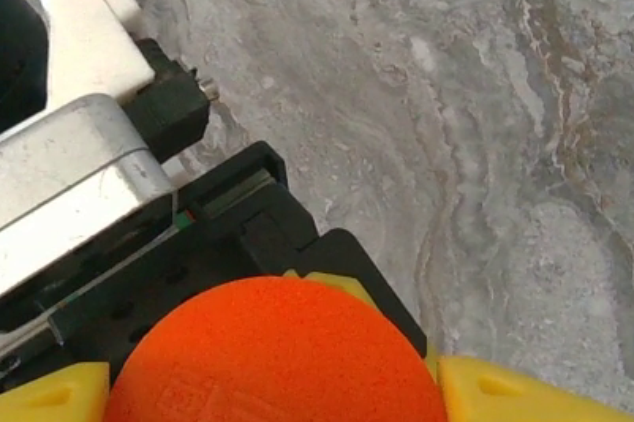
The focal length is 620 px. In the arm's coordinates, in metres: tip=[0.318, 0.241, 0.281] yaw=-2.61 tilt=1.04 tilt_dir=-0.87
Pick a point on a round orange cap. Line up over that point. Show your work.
Round orange cap: at (279, 405)
Where the gripper would land: (271, 394)
Offset right in the picture ≈ 0.004 m
Offset up in the picture ≈ -0.005 m
Picture right, in the arm's axes = (cos(yaw), sin(yaw)) = (cos(-2.61), sin(-2.61)) = (-0.862, -0.507)
Picture up, in the arm's axes = (-sin(yaw), cos(yaw)) = (0.507, -0.862)
Move = offset right × picture right + offset up × picture up = 0.004 × (-0.862, -0.507) + (-0.005) × (0.507, -0.862) = (-0.006, 0.002) m
New position = tip + move = (0.318, 0.241) + (-0.006, 0.002) = (0.312, 0.243) m
Distance to move = √((-0.006)² + 0.002²) = 0.006 m
Lined up before the move (within 0.02 m)? 0.006 < 0.02, so yes
